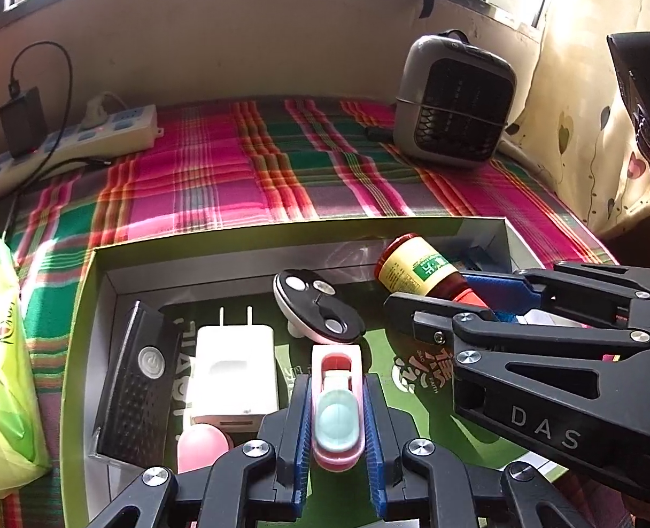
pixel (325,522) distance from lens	4 inches
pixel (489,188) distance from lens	12 inches
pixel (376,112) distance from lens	16 inches
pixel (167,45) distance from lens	12 inches
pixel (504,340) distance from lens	3 inches
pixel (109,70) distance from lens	12 inches
